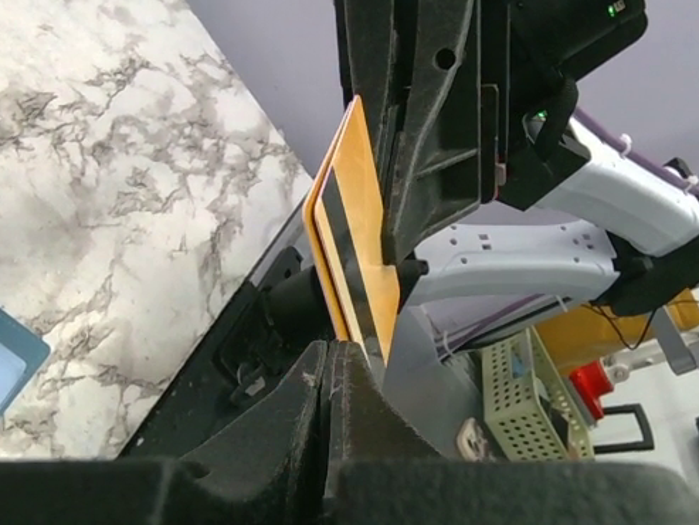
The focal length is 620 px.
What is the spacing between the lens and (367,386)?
110 millimetres

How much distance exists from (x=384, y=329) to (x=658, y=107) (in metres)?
0.618

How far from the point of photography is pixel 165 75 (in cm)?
60.0

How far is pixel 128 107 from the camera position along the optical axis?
20.90 inches

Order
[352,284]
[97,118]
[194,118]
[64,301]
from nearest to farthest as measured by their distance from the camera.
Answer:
1. [352,284]
2. [64,301]
3. [97,118]
4. [194,118]

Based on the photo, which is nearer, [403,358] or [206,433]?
[206,433]

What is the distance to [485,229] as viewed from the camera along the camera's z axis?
0.525 m

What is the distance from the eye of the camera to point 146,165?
20.38 inches

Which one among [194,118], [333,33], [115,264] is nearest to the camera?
[115,264]

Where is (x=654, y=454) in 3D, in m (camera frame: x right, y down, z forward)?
(1.303, 0.822, 2.569)

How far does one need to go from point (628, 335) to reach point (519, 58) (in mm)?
629

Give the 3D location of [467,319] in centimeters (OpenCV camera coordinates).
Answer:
(16.6, 8.1, 86.5)

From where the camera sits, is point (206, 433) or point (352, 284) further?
point (206, 433)

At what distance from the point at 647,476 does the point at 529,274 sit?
50.9cm

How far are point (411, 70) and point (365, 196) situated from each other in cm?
7.5

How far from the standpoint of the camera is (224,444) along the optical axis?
84mm

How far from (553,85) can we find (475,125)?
111mm

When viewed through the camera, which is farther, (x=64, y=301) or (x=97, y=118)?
(x=97, y=118)

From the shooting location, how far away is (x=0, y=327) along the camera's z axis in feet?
1.054

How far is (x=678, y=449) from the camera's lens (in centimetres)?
253.7

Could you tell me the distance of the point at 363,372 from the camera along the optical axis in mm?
117

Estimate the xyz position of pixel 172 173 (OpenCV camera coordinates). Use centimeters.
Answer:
(-15.4, -7.7, 54.0)

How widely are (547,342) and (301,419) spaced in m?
0.987
